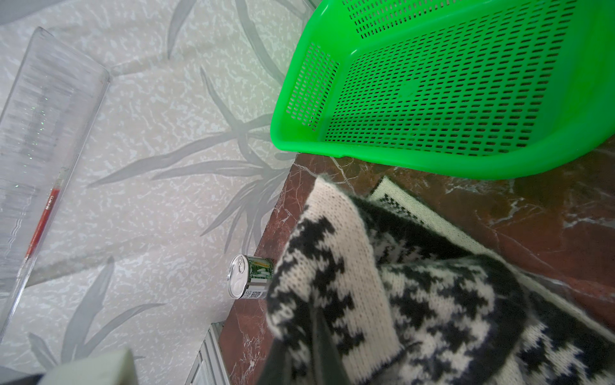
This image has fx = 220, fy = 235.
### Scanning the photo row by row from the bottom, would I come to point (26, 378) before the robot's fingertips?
Yep.

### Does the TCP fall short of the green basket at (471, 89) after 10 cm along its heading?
Yep.

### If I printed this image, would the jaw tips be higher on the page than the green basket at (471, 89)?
Nope.

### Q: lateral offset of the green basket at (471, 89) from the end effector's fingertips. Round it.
Right by 8 in.

